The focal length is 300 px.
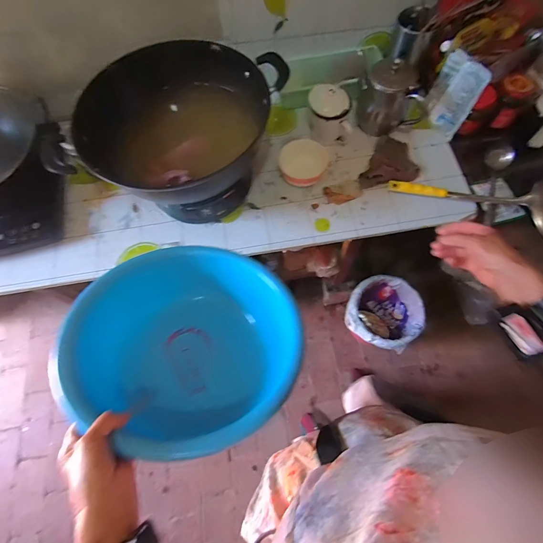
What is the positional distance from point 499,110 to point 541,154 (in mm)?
150

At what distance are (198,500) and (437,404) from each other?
98.7 cm

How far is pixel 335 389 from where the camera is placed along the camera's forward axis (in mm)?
1258

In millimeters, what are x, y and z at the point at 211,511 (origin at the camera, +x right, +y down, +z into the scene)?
(-222, 882, 1115)

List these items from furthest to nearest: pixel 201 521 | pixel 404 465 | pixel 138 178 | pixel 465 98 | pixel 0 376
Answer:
1. pixel 0 376
2. pixel 201 521
3. pixel 465 98
4. pixel 138 178
5. pixel 404 465

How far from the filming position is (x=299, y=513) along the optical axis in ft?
0.790

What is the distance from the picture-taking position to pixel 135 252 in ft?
2.281

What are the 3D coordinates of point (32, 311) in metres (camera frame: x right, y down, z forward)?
(-1.121, 0.189, 1.419)

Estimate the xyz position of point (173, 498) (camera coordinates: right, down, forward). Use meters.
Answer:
(-0.362, 0.837, 1.118)

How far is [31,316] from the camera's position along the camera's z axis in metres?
1.417

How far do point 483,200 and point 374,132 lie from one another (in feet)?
1.016

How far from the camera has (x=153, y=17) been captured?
71.6 centimetres

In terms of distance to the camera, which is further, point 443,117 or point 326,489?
point 443,117

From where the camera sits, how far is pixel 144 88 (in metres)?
0.581

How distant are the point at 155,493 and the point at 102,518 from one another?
41.12 inches

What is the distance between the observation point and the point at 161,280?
548 mm

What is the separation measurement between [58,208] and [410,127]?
0.933 m

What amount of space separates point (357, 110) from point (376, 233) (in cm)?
36.6

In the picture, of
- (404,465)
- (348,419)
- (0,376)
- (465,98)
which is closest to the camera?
(404,465)

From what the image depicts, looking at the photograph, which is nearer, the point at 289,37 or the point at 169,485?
the point at 289,37

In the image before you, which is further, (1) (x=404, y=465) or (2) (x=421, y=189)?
(2) (x=421, y=189)

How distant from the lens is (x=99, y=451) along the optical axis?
31.3cm

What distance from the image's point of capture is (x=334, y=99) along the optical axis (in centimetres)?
70.0
